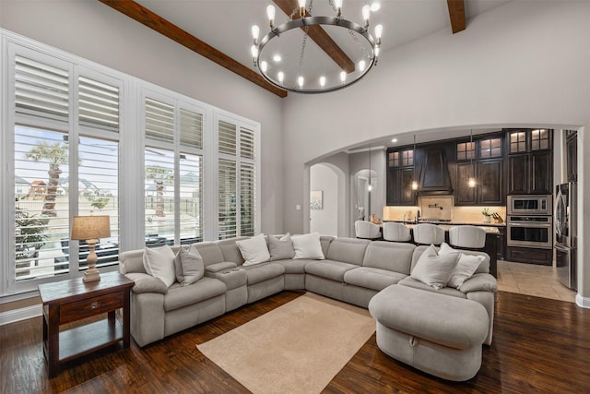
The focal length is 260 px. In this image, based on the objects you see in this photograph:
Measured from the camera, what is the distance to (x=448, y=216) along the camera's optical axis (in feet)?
24.6

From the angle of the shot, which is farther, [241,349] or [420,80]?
[420,80]

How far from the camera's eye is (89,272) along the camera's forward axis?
2547 millimetres

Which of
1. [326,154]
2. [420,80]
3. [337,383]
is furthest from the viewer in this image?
[326,154]

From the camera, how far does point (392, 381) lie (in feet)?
6.59

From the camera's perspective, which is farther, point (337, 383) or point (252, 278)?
point (252, 278)

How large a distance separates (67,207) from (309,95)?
500 centimetres

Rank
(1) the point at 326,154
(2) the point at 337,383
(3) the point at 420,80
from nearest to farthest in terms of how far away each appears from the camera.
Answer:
(2) the point at 337,383 < (3) the point at 420,80 < (1) the point at 326,154

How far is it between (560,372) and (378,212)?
6.46 m

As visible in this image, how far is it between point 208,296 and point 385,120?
4234 mm

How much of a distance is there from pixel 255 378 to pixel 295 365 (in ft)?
1.16

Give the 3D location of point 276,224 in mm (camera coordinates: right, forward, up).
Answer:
(-465, 6293, -680)

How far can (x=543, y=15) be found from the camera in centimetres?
356

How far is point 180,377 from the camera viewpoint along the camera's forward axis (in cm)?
205

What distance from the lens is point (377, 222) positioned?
22.2 feet

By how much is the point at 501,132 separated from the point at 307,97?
4.96 metres

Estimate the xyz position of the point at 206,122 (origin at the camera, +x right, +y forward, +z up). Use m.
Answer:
(-1.67, 4.81, 1.41)

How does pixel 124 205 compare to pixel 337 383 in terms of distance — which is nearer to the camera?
pixel 337 383

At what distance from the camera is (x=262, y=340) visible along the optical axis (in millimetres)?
2590

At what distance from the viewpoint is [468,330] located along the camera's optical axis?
1881mm

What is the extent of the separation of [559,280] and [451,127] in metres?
3.34

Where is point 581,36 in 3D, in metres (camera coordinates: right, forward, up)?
(3.77, 3.37, 2.11)

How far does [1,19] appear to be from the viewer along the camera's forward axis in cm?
278
